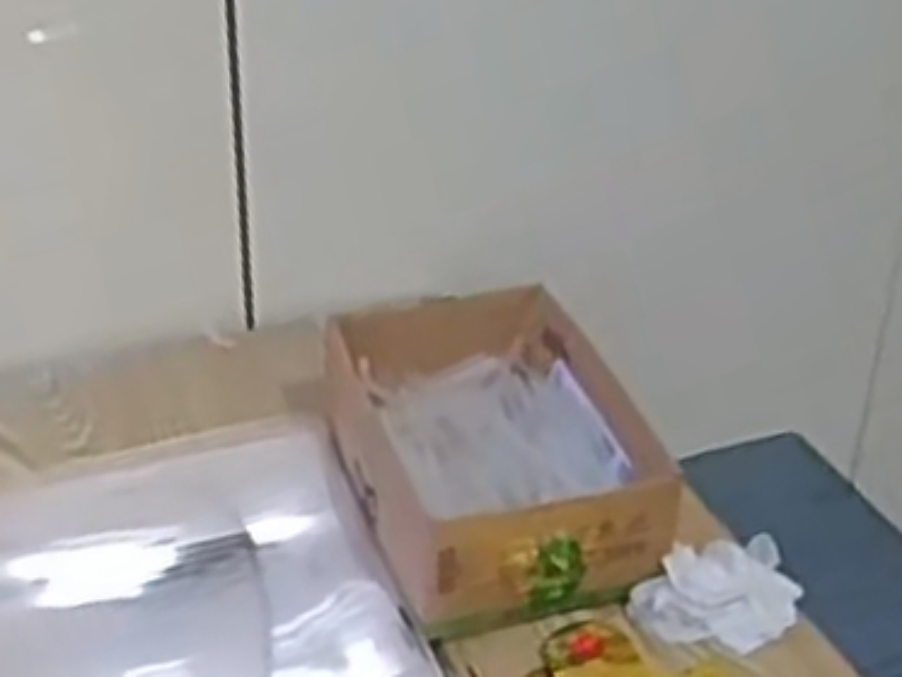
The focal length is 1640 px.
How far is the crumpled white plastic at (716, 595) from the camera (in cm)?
75.1
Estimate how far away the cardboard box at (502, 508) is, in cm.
80.4
